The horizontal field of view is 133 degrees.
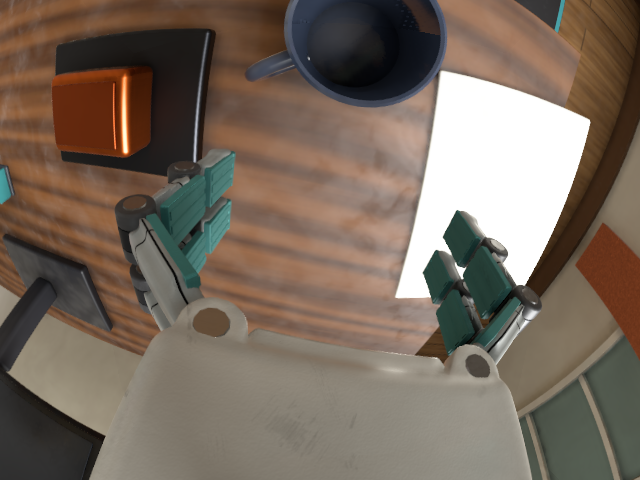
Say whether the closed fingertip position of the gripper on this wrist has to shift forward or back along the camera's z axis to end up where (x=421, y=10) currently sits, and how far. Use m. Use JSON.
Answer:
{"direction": "back", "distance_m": 0.030}

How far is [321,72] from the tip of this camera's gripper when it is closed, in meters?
0.141

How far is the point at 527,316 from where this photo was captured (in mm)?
81

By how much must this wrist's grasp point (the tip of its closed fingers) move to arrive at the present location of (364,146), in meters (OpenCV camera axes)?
(0.031, -0.076, 0.100)

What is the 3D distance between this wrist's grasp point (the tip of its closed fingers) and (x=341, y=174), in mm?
128

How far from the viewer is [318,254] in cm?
32.3

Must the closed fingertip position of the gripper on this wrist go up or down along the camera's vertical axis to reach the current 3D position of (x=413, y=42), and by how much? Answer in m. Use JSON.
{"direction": "up", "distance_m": 0.129}

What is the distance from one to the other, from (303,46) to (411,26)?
0.080 meters

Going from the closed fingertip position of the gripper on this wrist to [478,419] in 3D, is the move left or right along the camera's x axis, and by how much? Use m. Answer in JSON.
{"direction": "right", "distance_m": 0.021}

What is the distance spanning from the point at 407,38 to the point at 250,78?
12.3 cm

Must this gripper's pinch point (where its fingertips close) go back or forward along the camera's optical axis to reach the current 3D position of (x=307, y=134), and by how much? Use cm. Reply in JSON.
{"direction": "forward", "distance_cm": 9.5}

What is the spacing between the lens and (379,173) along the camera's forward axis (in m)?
0.263

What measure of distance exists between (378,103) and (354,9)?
0.384 feet

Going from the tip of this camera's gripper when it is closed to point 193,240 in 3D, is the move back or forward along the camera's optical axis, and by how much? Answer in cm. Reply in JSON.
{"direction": "back", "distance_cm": 3.6}

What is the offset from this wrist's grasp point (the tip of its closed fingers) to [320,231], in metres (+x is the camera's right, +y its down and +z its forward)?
(-0.010, 0.003, 0.156)

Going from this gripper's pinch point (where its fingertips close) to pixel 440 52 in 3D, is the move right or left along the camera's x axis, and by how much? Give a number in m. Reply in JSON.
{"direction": "right", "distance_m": 0.056}

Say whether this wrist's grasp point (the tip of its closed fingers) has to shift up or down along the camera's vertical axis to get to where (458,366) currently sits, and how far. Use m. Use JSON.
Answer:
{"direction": "down", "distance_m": 0.042}

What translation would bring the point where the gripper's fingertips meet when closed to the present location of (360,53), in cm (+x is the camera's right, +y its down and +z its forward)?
(2.3, -14.3, 4.5)

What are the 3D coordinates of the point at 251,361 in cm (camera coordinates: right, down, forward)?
(-1.2, 2.1, 4.5)

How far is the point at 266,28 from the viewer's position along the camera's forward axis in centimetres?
18.5
